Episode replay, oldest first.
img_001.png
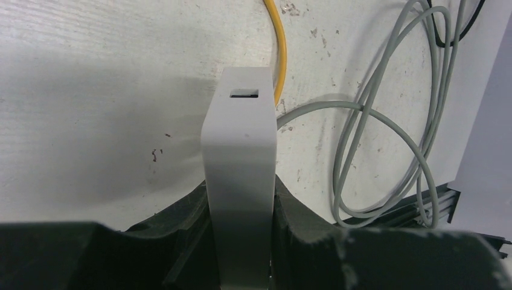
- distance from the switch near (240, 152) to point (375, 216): 0.39 m.
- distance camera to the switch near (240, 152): 0.08 m.
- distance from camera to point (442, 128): 0.50 m.
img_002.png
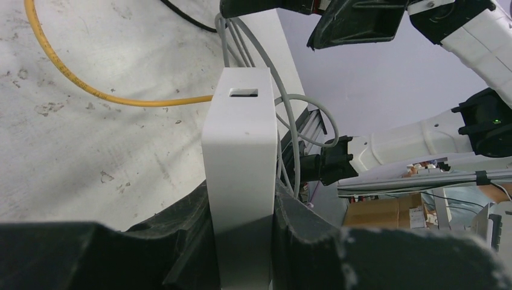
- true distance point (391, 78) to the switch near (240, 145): 0.78 m.
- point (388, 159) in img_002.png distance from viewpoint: 0.49 m.
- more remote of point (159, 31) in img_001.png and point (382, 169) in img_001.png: Point (382, 169) in img_001.png.
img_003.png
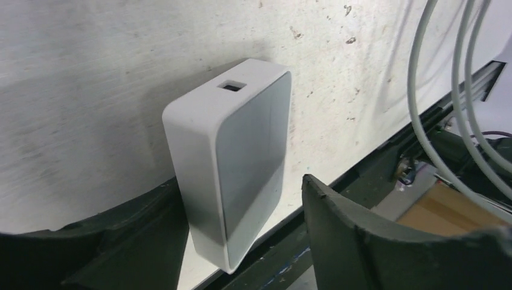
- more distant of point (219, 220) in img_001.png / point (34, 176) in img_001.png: Point (34, 176) in img_001.png.
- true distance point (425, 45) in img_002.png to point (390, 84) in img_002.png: 0.12 m.
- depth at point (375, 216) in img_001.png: 0.40 m.
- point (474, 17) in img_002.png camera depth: 0.27 m.
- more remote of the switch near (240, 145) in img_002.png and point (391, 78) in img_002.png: Point (391, 78) in img_002.png.
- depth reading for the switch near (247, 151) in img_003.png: 0.11 m.
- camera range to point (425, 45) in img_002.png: 0.65 m.
